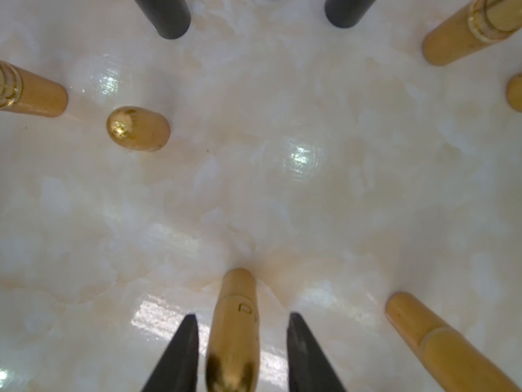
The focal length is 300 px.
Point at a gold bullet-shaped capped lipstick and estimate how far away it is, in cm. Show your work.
Location: (232, 352)
Opposite edges: (208, 340), (259, 343)
Size in pixels = √((259 − 208)² + (343 − 340)²) = 51 px
True size ≈ 1.7 cm
Distance = focal length × true size ÷ size in pixels = 300 × 1.7 ÷ 51 = 10.0 cm
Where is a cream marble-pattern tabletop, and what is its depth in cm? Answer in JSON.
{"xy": [240, 186], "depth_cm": 15.3}
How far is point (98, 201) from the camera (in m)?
0.155
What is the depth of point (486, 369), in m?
0.102
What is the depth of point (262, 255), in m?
0.153
